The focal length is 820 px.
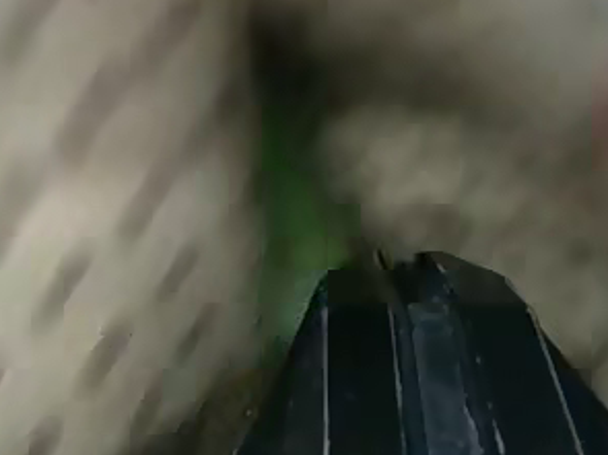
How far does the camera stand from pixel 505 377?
6.7 centimetres

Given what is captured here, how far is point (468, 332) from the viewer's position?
71 mm

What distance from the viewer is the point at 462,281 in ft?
0.253

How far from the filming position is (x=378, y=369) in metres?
0.067

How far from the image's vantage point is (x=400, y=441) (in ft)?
0.202

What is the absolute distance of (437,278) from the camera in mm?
77

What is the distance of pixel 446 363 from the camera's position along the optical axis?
0.068m

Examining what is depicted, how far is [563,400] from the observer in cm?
6.6
